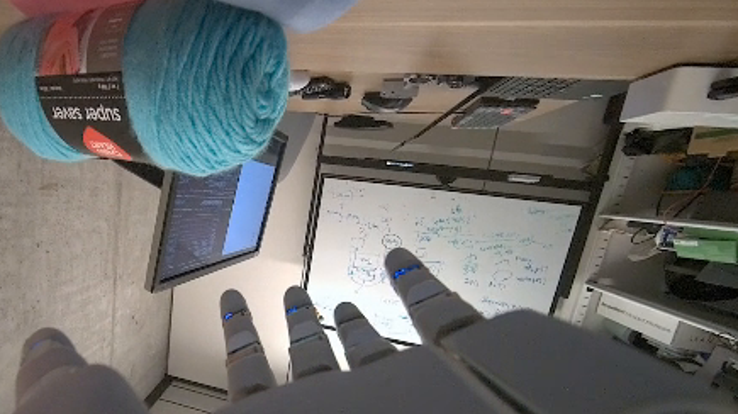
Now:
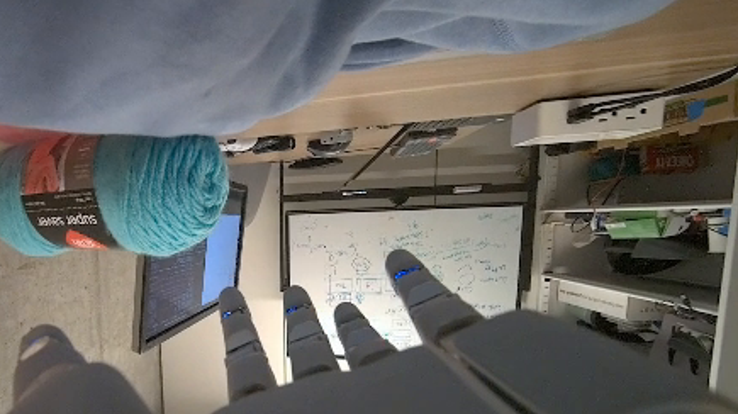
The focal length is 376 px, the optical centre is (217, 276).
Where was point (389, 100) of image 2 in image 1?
[483, 37]
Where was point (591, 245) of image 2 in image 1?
[649, 260]
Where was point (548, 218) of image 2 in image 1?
[607, 223]
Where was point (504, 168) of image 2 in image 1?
[569, 162]
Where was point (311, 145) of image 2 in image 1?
[367, 97]
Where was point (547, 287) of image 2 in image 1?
[587, 297]
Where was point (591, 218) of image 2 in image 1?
[658, 230]
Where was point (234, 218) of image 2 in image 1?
[269, 169]
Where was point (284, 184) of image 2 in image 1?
[324, 142]
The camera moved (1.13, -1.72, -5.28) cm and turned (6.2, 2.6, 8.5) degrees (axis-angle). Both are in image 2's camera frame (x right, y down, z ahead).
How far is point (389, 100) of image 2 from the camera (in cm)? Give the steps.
Match in image 1: (483, 37)
Lens distortion: small, but non-square pixels can throw off triangulation
Estimated depth ≈ 49.6 cm
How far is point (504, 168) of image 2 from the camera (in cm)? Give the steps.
Match in image 1: (569, 162)
Lens distortion: small, but non-square pixels can throw off triangulation
Estimated depth ≈ 191.4 cm
